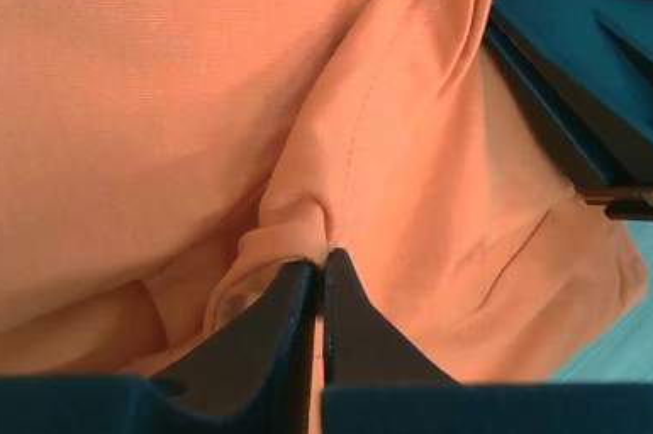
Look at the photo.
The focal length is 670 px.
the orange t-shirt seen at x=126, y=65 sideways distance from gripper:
Left: 39 millimetres
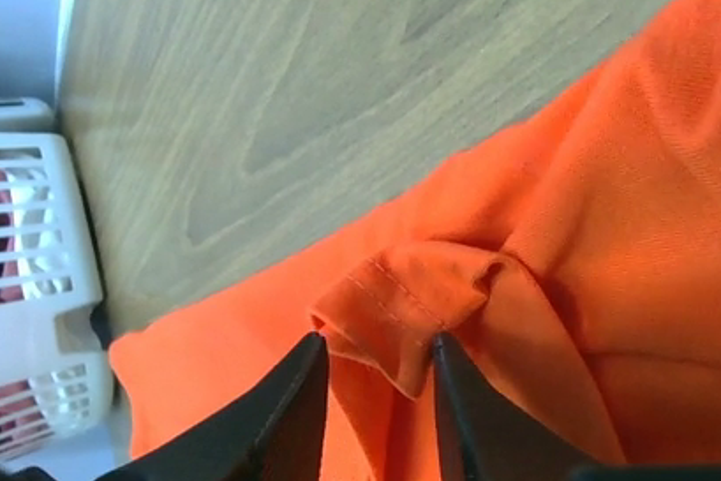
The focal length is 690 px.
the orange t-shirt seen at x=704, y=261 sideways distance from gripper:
Right: 51 millimetres
